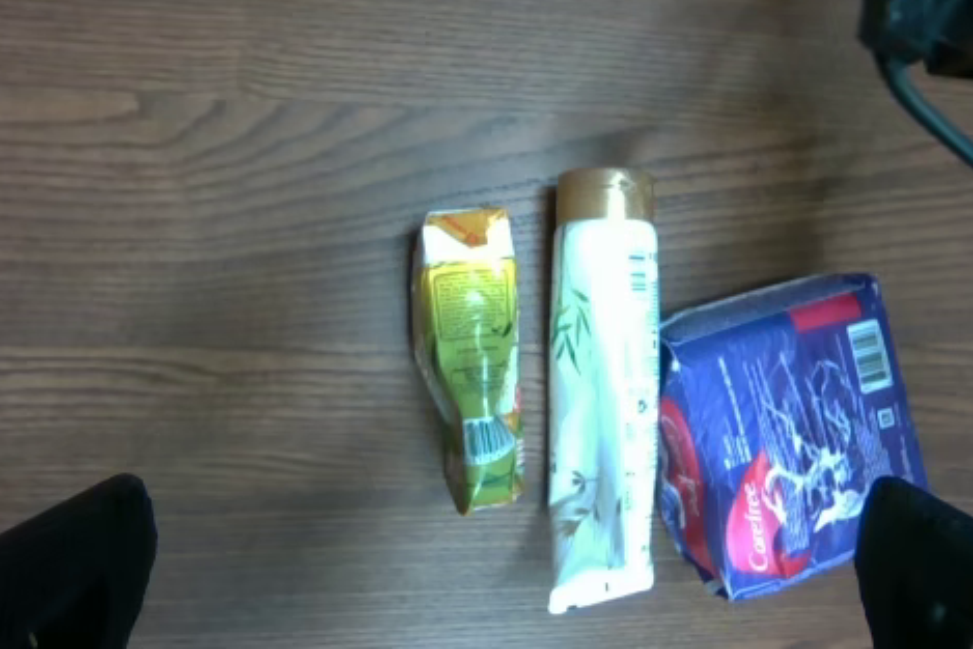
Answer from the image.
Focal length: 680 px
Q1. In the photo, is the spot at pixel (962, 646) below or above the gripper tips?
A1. Below.

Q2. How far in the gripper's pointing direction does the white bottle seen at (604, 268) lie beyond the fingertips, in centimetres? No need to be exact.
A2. 21 centimetres.

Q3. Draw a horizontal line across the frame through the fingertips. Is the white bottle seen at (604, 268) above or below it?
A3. Above.

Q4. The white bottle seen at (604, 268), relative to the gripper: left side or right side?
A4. Right.

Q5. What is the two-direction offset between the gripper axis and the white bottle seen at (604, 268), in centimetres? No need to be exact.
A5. 5 centimetres right and 6 centimetres down.

